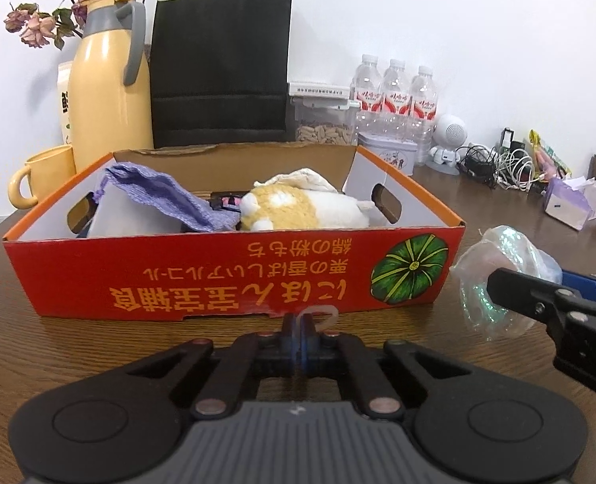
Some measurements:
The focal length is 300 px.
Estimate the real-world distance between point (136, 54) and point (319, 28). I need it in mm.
378 millimetres
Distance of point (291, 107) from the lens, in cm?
49.4 centimetres
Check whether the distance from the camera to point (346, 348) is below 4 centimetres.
no
